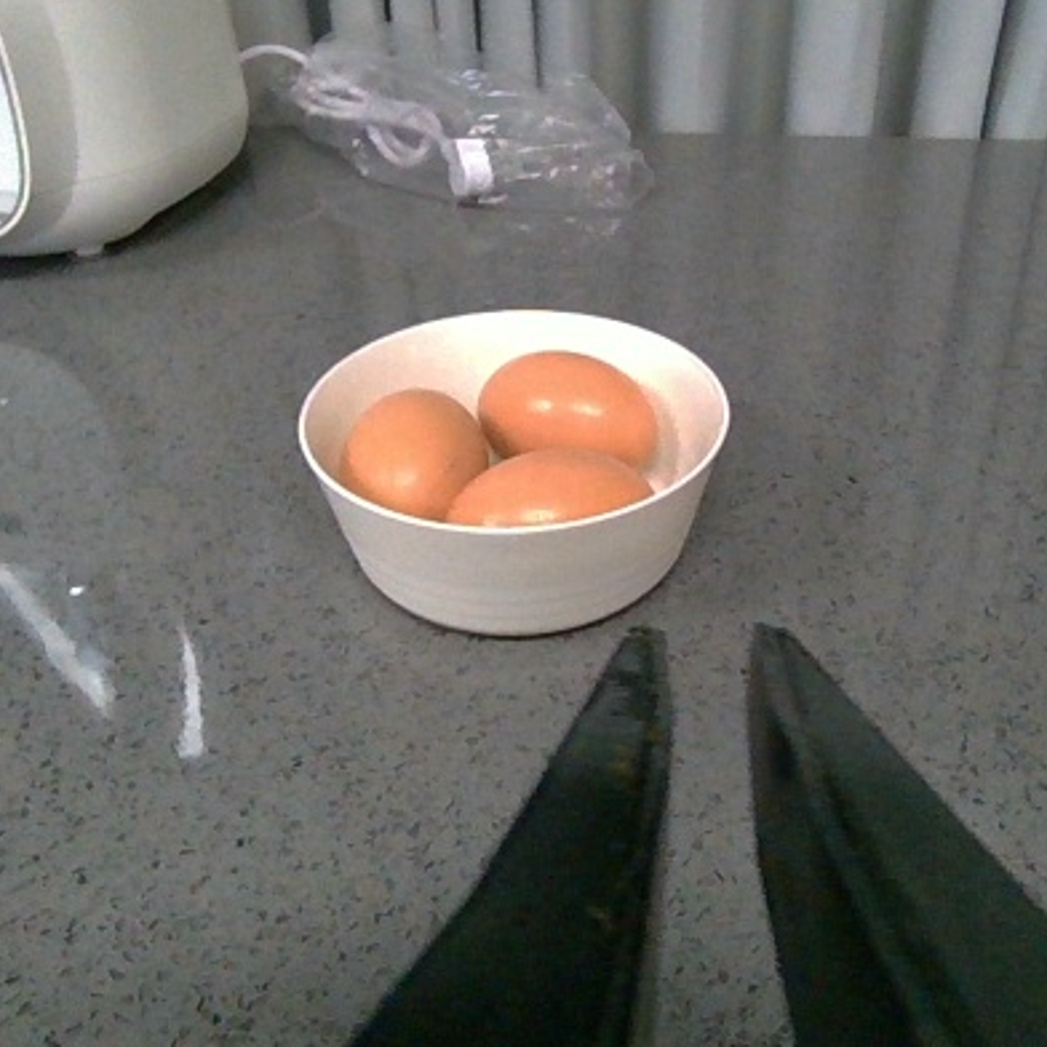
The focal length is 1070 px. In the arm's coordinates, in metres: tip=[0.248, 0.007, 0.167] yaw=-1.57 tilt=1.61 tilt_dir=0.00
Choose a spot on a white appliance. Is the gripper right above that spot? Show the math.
White appliance: at (12, 57)
Spot straight below the gripper: below the picture
Gap right in the picture ≈ -0.244 m
Gap up in the picture ≈ 0.364 m
Picture right, in the arm's axes = (cos(yaw), sin(yaw)) = (cos(-1.57), sin(-1.57)) = (0.001, -1.000)
Picture up, in the arm's axes = (-sin(yaw), cos(yaw)) = (1.000, 0.001)
Move = gap right × picture right + gap up × picture up = -0.244 × (0.001, -1.000) + 0.364 × (1.000, 0.001) = (0.364, 0.244) m
Goal = tip + move = (0.248, 0.007) + (0.364, 0.244) = (0.612, 0.251) m
Length of the move = √(0.364² + 0.244²) = 0.438 m
Lined up (within 0.02 m)? 0.438 ≥ 0.02, so no
